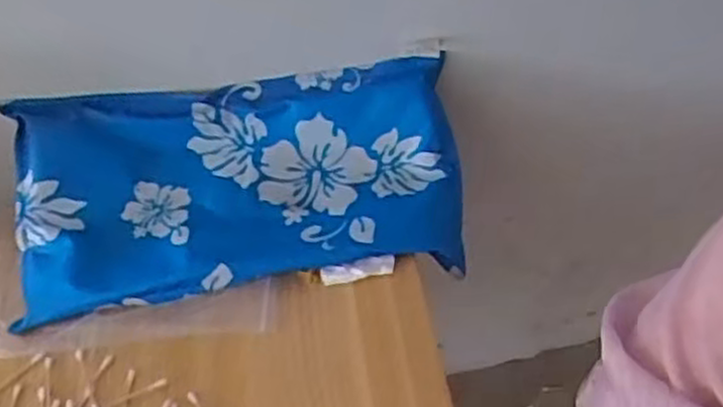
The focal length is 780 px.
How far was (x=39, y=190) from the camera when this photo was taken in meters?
0.637

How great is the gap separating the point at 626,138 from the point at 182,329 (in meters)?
0.414

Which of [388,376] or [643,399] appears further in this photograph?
[388,376]

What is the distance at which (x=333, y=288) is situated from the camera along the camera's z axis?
1.993 ft

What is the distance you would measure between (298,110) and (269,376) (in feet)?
0.692

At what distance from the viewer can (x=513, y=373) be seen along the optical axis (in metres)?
0.977

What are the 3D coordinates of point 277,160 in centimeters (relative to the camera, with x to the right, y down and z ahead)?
(-6.8, -3.5, 64.6)

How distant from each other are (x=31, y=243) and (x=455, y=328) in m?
0.484

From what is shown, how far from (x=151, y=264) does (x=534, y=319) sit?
48.3 cm

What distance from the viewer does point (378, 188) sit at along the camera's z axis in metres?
0.640

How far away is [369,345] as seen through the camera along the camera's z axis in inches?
22.96

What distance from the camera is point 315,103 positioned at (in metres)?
0.635

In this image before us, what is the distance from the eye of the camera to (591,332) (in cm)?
95.2

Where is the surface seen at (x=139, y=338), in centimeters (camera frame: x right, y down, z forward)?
(-16.5, 10.2, 60.0)

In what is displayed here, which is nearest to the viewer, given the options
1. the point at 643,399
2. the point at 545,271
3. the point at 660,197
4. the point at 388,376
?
the point at 643,399

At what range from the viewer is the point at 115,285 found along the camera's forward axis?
609mm

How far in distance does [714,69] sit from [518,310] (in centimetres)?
37.9

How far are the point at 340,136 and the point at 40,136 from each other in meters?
0.234

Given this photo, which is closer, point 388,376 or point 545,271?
point 388,376

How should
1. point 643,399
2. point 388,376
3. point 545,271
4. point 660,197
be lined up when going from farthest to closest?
point 545,271
point 660,197
point 388,376
point 643,399

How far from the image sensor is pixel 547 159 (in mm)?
698

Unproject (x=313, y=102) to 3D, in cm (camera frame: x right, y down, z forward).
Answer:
(-3.8, -8.1, 63.5)

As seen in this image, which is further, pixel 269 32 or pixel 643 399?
pixel 269 32
